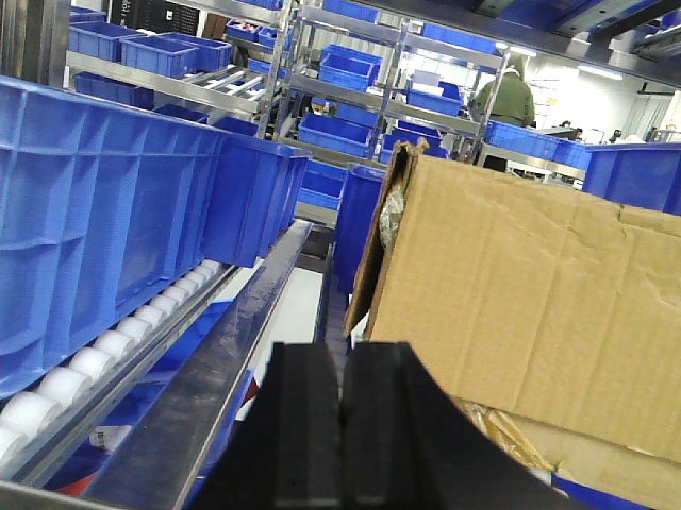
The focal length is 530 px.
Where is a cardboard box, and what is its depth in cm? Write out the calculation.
Position in the image: (533, 292)
Edges: (507, 412), (564, 188)
Apparent span = sqrt((564 - 507)**2 + (412 - 188)**2) = 231 px
Real span ~ 15.2 cm
Depth = focal length * real span / apparent span = 530 * 15.2 / 231 = 34.9 cm
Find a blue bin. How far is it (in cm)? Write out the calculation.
Position in the image: (365, 180)
Edges: (338, 279), (367, 167)
Apparent span = sqrt((367 - 338)**2 + (279 - 167)**2) = 116 px
Real span ~ 14.9 cm
Depth = focal length * real span / apparent span = 530 * 14.9 / 116 = 68.1 cm
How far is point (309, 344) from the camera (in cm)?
11.2
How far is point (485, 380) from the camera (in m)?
0.357
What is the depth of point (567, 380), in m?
0.350
